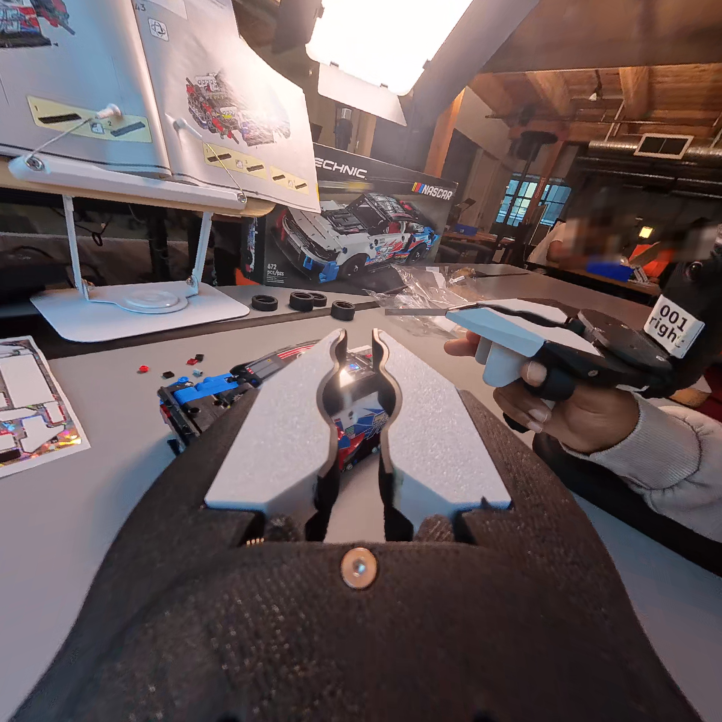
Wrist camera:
point-to-point distance the part-built lego car at (203, 394)–the white book stand at (132, 305) (mm):
280
pixel (229, 276) camera range (mm):
2216
pixel (120, 74) vs the part-built lego car at (203, 394) closest:
part-built lego car at (203, 394)
depth at pixel (659, 630) (mm):
193
pixel (396, 258) depth estimate (mm):
678
estimated 3D distance, pixel (229, 276) to the sticker sheet at (27, 410) (mm):
2202
d(pixel (659, 630), pixel (396, 258)) (mm):
638
